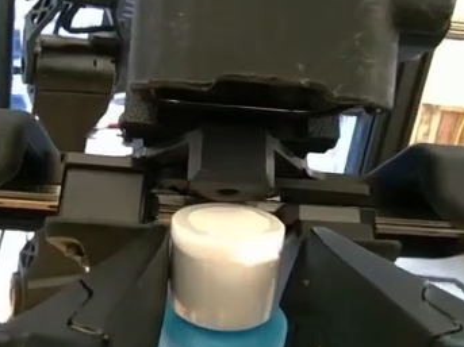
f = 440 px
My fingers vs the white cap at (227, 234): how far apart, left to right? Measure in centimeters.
Left: 0.3 cm
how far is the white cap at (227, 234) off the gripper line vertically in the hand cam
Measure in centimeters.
Up: 0.8 cm
